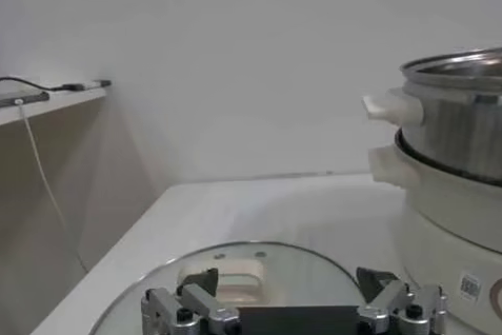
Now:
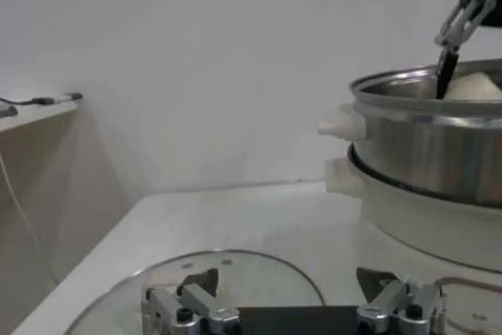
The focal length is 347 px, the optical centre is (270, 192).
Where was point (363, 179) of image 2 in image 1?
[415, 168]
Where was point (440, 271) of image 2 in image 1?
[501, 269]
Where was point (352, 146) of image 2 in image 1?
[399, 134]
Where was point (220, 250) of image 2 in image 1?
[255, 241]
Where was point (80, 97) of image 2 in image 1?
[109, 84]
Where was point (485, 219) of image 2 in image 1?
out of view
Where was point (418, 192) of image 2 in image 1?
[483, 181]
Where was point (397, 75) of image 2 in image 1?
[446, 58]
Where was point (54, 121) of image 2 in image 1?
[83, 107]
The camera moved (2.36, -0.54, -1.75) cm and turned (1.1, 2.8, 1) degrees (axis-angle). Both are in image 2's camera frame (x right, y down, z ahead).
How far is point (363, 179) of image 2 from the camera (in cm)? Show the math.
In image 1: (415, 168)
Lens distortion: small
Without the rotation = (415, 168) rotated by (-1.1, -2.8, -1) degrees = (395, 173)
Shift in x = 395 - 363 = 32 px
Pixels from centre = 395 - 270 = 125 px
Depth = (focal length · move right - pixels from centre · move ahead) / shift = (347 · 2.36 - 125 · (-1.75)) / 32 = (818.92 - (-218.75)) / 32 = 1037.67 / 32 = 32.4 cm
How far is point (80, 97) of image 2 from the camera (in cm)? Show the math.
In image 1: (109, 84)
Lens distortion: small
Without the rotation = (109, 84) rotated by (-1.1, -2.8, -1) degrees = (87, 92)
Shift in x = 87 - 80 = 7 px, too small to triangulate
Depth by eye ≈ 67.1 cm
